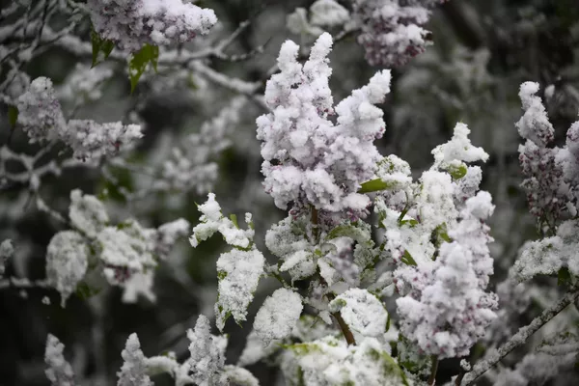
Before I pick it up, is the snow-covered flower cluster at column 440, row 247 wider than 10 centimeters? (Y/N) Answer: N
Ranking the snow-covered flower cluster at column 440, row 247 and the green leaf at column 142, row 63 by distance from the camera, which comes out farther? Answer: the green leaf
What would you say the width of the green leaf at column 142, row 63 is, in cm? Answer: 2.9 centimeters
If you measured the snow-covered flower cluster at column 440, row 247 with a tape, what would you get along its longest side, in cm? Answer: 16.6 centimeters
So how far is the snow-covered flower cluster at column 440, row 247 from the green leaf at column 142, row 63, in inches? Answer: 14.1 inches
